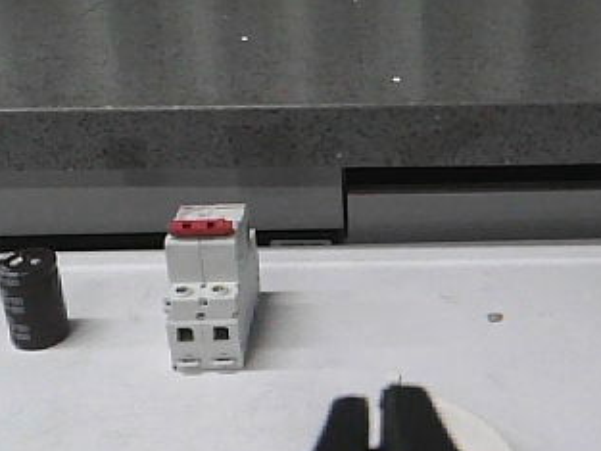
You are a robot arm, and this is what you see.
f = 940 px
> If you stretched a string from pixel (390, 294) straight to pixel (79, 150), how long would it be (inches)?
7.9 in
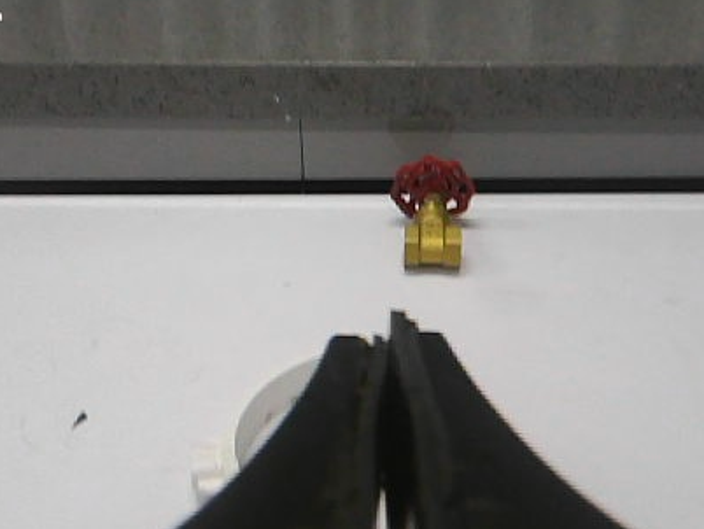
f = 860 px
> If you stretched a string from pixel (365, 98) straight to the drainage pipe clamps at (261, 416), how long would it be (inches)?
9.5 in
